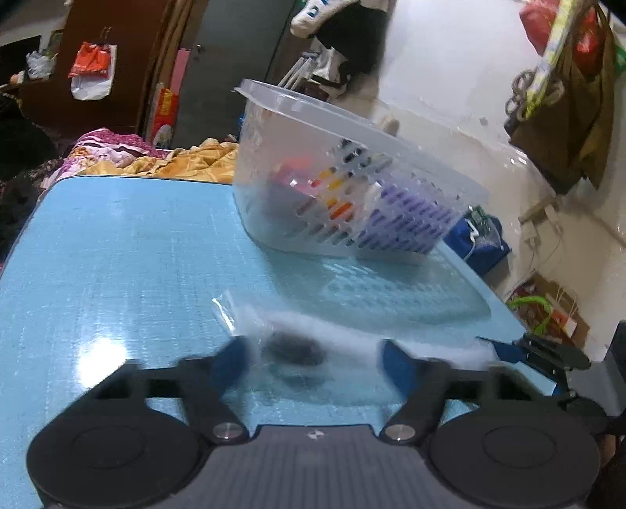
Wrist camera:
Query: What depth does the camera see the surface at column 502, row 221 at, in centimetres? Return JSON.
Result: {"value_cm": 77}
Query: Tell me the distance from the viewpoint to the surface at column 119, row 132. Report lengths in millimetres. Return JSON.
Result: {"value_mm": 1630}
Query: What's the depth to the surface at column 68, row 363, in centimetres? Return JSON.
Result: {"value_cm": 11}
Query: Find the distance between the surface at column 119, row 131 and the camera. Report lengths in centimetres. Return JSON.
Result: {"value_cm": 163}
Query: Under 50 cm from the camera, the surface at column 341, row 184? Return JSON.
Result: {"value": true}
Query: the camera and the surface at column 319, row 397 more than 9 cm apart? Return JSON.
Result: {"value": true}
